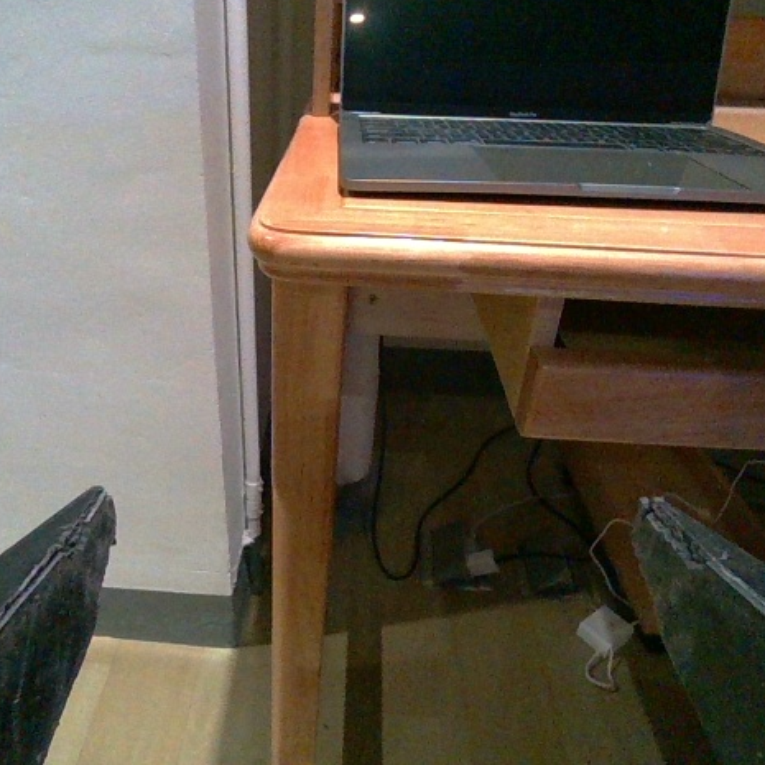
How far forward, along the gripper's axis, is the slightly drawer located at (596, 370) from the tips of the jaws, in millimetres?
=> 211 millimetres.
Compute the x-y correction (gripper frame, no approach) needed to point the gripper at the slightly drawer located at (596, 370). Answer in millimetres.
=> Right: 134 millimetres, then down: 92 millimetres.
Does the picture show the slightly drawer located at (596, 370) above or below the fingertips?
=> Above.
